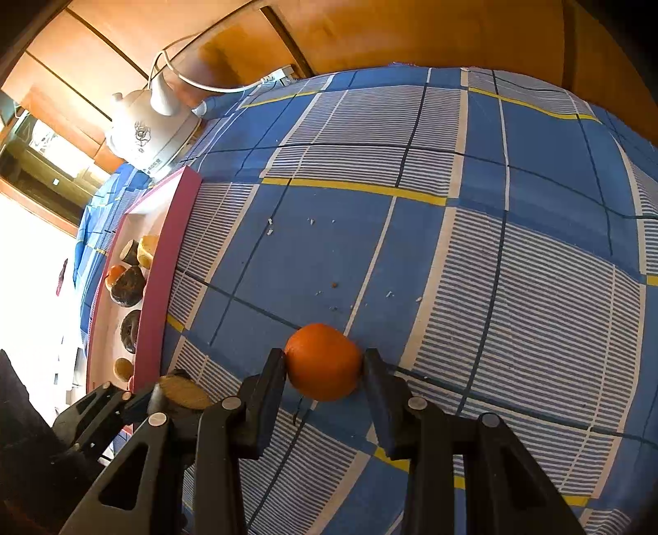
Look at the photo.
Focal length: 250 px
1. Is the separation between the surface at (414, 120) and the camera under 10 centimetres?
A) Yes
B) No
B
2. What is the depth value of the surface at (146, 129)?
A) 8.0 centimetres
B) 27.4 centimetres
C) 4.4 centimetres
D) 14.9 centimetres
B
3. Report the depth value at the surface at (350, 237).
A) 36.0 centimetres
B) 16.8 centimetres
B
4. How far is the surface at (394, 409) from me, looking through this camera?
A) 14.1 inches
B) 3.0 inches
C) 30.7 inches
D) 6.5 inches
B
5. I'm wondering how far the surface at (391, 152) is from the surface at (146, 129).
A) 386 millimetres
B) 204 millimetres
A
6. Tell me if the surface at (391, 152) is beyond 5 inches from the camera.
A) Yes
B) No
A
